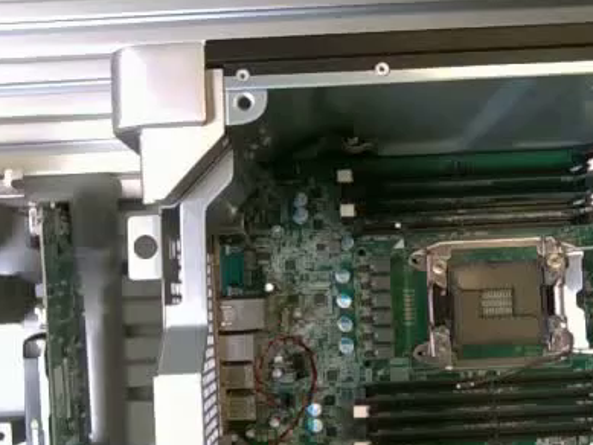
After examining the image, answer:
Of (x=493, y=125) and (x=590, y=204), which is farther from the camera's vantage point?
(x=590, y=204)

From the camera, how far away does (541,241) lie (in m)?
0.36

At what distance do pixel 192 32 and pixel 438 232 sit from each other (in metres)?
0.20

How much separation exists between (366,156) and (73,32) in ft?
0.69

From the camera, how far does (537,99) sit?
263mm

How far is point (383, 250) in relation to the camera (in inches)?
14.24

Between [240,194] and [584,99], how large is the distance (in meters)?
0.16

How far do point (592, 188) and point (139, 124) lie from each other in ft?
0.87

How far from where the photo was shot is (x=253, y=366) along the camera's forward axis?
342mm

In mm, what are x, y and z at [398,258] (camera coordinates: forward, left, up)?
(361, -62, -22)

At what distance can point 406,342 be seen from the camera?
0.35 m

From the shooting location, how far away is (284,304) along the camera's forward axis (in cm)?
35.9

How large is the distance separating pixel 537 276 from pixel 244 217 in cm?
17.8

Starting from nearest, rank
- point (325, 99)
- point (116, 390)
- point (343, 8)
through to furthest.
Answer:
point (325, 99)
point (116, 390)
point (343, 8)

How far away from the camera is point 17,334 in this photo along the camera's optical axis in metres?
0.37

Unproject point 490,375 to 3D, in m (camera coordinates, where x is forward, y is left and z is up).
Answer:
(0.347, -0.116, -0.091)

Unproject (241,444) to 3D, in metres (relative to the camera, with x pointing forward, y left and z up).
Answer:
(0.335, 0.031, -0.127)

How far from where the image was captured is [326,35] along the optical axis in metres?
0.22

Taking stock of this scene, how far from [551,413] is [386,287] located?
0.12 m

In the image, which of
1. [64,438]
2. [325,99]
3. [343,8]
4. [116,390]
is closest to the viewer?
[325,99]

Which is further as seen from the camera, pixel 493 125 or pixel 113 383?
pixel 113 383

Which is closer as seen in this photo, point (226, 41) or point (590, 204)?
point (226, 41)

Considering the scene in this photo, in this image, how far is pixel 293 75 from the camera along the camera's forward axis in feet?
0.72
